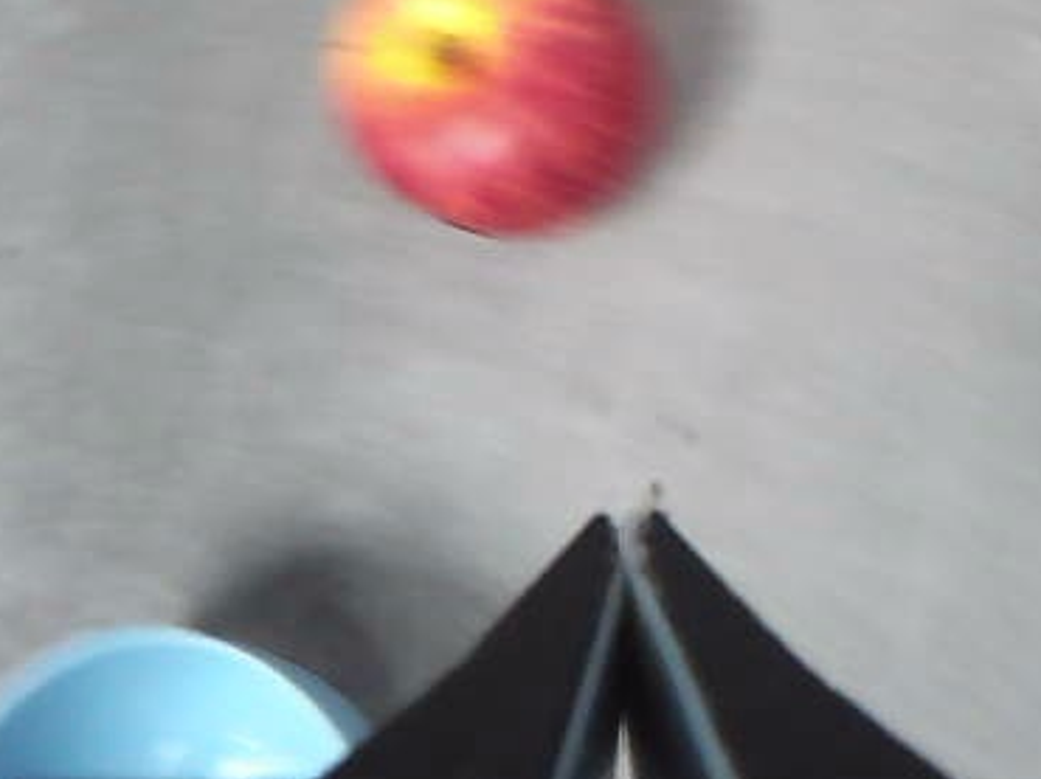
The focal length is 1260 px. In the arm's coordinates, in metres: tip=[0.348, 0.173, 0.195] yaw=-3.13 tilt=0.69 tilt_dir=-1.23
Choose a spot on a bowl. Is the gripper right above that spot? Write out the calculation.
Bowl: at (142, 721)
Spot straight below the gripper: (820, 611)
Error right in the image ≈ -0.170 m
Error up in the image ≈ -0.027 m
Image right, in the arm's axes = (cos(yaw), sin(yaw)) = (cos(-3.13), sin(-3.13)) = (-1.000, -0.012)
Image up, in the arm's axes = (-sin(yaw), cos(yaw)) = (0.012, -1.000)
Move = error right * image right + error up * image up = -0.170 * (-1.000, -0.012) + (-0.027) * (0.012, -1.000) = (0.170, 0.029) m
Target = tip + move = (0.348, 0.173) + (0.170, 0.029) = (0.518, 0.202) m
Distance to move = sqrt(0.170^2 + 0.029^2) = 0.172 m
Lined up (within 0.02 m)? 0.172 >= 0.02, so no
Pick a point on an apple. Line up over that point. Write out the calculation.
Apple: at (490, 71)
Spot straight below the gripper: (820, 611)
Error right in the image ≈ -0.062 m
Error up in the image ≈ 0.114 m
Image right, in the arm's axes = (cos(yaw), sin(yaw)) = (cos(-3.13), sin(-3.13)) = (-1.000, -0.012)
Image up, in the arm's axes = (-sin(yaw), cos(yaw)) = (0.012, -1.000)
Move = error right * image right + error up * image up = -0.062 * (-1.000, -0.012) + 0.114 * (0.012, -1.000) = (0.063, -0.113) m
Target = tip + move = (0.348, 0.173) + (0.063, -0.113) = (0.411, 0.060) m
Distance to move = sqrt(0.063^2 + (-0.113)^2) = 0.129 m
Lined up before the move (within 0.02 m)? 0.129 >= 0.02, so no
